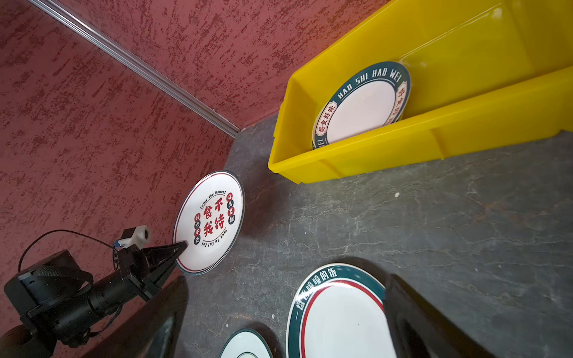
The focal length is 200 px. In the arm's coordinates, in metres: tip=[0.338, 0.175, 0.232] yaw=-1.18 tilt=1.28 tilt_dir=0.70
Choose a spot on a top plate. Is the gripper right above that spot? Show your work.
Top plate: at (209, 219)
Spot straight below the gripper: (428, 326)
Offset right in the picture ~ -0.303 m
Offset up in the picture ~ 0.178 m
Picture right, in the arm's axes = (cos(yaw), sin(yaw)) = (cos(-1.18), sin(-1.18)) = (0.381, -0.925)
Picture up, in the arm's axes = (-sin(yaw), cos(yaw)) = (0.925, 0.381)
Move = offset right * picture right + offset up * picture up = -0.303 * (0.381, -0.925) + 0.178 * (0.925, 0.381) = (0.049, 0.348) m
New position = tip + move = (0.338, 0.175) + (0.049, 0.348) = (0.387, 0.523) m
Length of the move = sqrt(0.049**2 + 0.348**2) = 0.351 m
Lined up (within 0.02 m)? 0.351 >= 0.02, so no
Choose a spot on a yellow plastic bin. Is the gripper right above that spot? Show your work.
Yellow plastic bin: at (486, 55)
Spot straight below the gripper: (428, 326)
Offset right in the picture ~ 0.190 m
Offset up in the picture ~ 0.275 m
Picture right, in the arm's axes = (cos(yaw), sin(yaw)) = (cos(-1.18), sin(-1.18)) = (0.381, -0.925)
Picture up, in the arm's axes = (-sin(yaw), cos(yaw)) = (0.925, 0.381)
Move = offset right * picture right + offset up * picture up = 0.190 * (0.381, -0.925) + 0.275 * (0.925, 0.381) = (0.327, -0.071) m
New position = tip + move = (0.338, 0.175) + (0.327, -0.071) = (0.665, 0.104) m
Length of the move = sqrt(0.327**2 + (-0.071)**2) = 0.335 m
Lined up (within 0.02 m)? 0.335 >= 0.02, so no
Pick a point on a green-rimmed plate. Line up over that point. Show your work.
Green-rimmed plate: at (337, 326)
Spot straight below the gripper: (428, 326)
Offset right in the picture ~ -0.108 m
Offset up in the picture ~ 0.005 m
Picture right, in the arm's axes = (cos(yaw), sin(yaw)) = (cos(-1.18), sin(-1.18)) = (0.381, -0.925)
Picture up, in the arm's axes = (-sin(yaw), cos(yaw)) = (0.925, 0.381)
Move = offset right * picture right + offset up * picture up = -0.108 * (0.381, -0.925) + 0.005 * (0.925, 0.381) = (-0.037, 0.102) m
New position = tip + move = (0.338, 0.175) + (-0.037, 0.102) = (0.301, 0.277) m
Length of the move = sqrt((-0.037)**2 + 0.102**2) = 0.109 m
Already lined up (within 0.02 m)? 0.109 >= 0.02, so no
